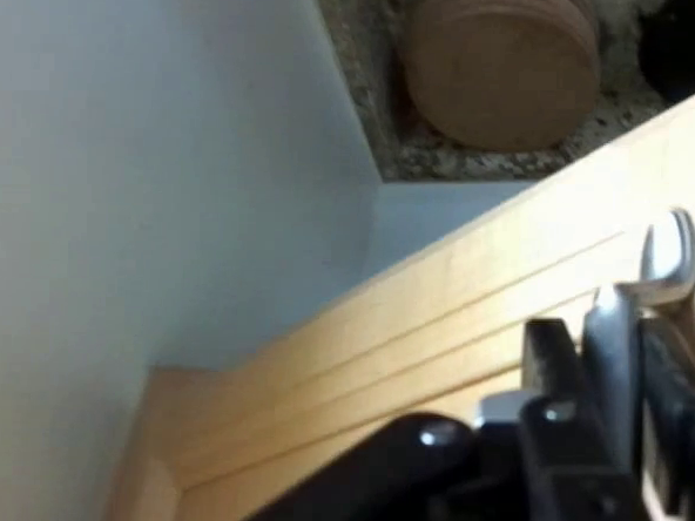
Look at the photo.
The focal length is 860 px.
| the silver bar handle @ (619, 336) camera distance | 16.0 cm |
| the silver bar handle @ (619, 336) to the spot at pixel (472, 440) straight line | 5.2 cm |
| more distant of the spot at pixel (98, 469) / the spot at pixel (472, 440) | the spot at pixel (98, 469) |
